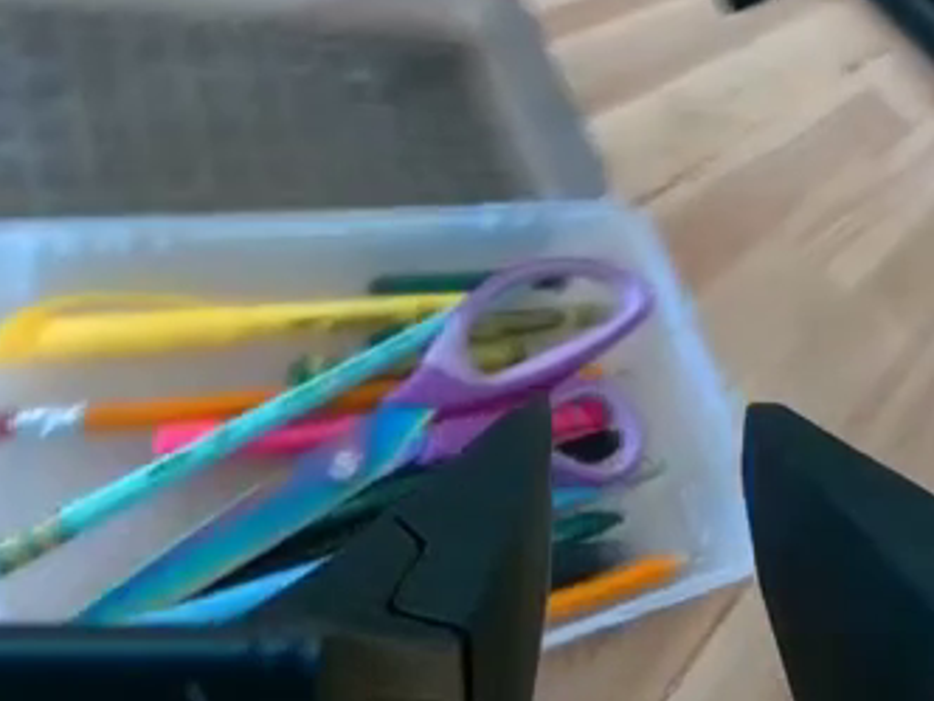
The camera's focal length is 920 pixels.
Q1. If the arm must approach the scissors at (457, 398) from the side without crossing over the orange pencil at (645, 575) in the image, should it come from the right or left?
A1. Left.

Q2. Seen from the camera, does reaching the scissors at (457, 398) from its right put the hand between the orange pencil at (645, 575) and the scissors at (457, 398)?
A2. Yes.

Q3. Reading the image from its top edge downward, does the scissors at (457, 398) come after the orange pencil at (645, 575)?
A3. No.

